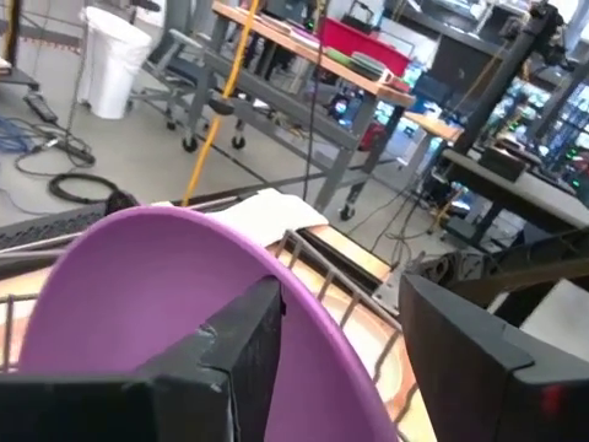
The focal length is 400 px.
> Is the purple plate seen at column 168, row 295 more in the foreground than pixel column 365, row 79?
Yep
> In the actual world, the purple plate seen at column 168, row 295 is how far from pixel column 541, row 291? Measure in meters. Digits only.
1.099
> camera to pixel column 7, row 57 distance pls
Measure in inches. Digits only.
102.0
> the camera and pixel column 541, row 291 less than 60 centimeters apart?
Nope
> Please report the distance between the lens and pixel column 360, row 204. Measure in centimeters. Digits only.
333.6
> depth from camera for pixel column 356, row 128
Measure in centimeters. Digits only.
225.1
